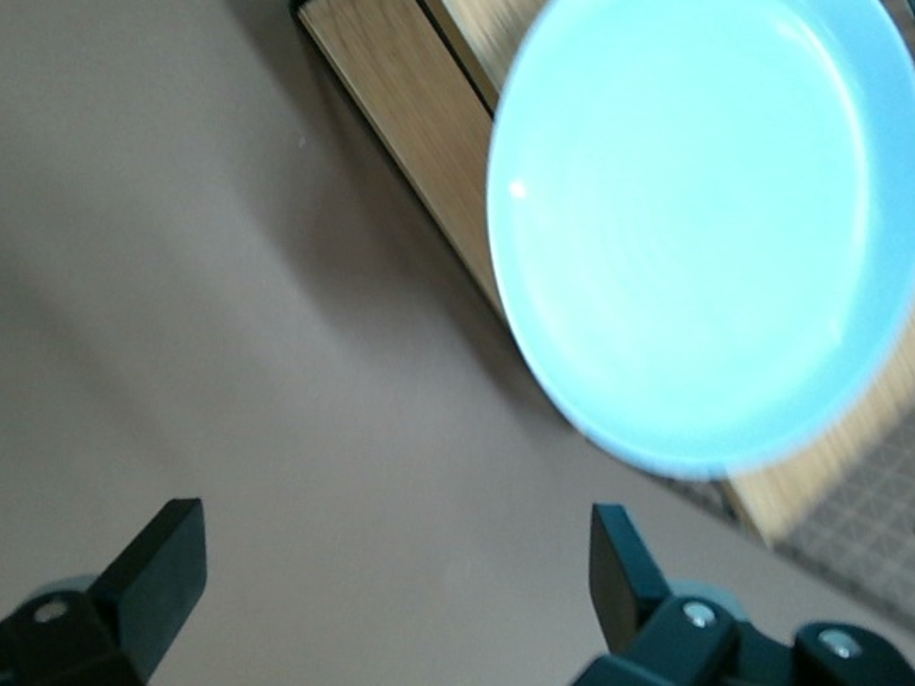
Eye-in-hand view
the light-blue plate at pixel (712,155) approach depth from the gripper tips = 8.2 centimetres
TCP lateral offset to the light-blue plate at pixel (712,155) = right 10.7 centimetres
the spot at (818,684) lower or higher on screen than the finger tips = lower
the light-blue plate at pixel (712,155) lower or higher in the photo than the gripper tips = higher
